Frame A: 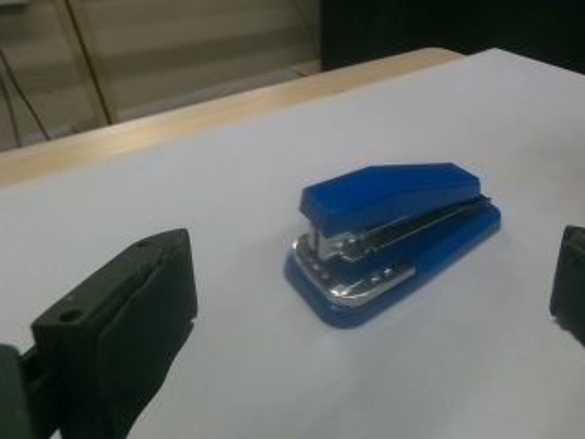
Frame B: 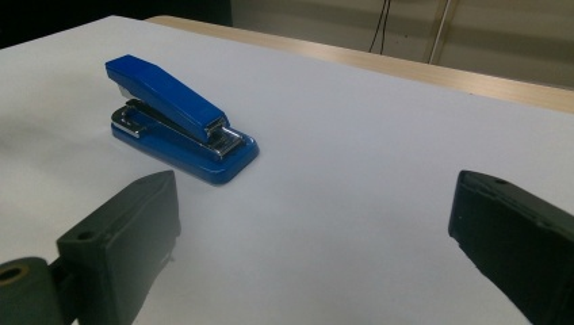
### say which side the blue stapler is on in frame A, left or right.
Right

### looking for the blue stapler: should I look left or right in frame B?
Left

